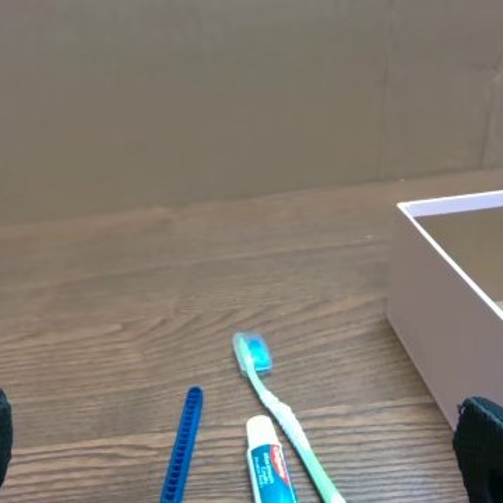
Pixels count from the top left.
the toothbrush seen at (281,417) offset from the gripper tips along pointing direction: 14 centimeters
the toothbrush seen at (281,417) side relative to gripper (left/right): Right
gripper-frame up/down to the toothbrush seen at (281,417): Down 15 centimeters
